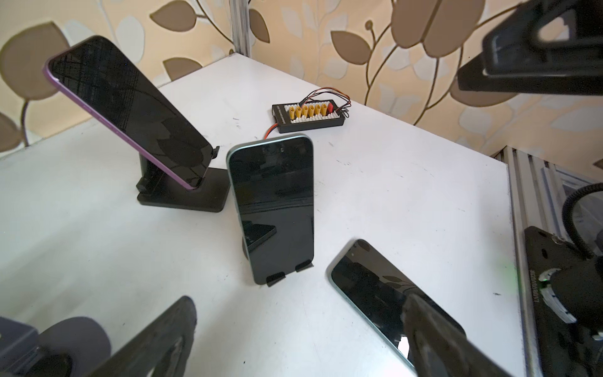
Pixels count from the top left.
What lateral direction should the gripper take to retreat from the purple phone?
A: right B: left
A
Down or up in the picture: which way must the purple phone go to end up at the black stand at (162, 191)?
A: up B: down
B
Horizontally speaking, does the black stand at (162, 191) need to move left or right to be in the middle of the image?
A: left B: right
B
The black stand at (162, 191) is the goal; which way does the purple phone move relative to the camera: farther or closer?
A: closer B: farther
B
